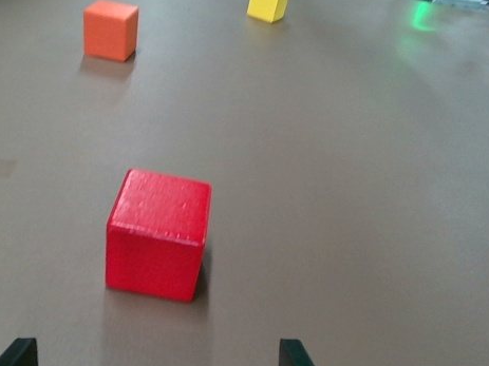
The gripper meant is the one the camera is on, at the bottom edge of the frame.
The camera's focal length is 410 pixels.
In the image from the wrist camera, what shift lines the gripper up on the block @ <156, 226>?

left 0.4 centimeters, up 4.3 centimeters

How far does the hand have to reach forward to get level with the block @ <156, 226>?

3.9 centimeters

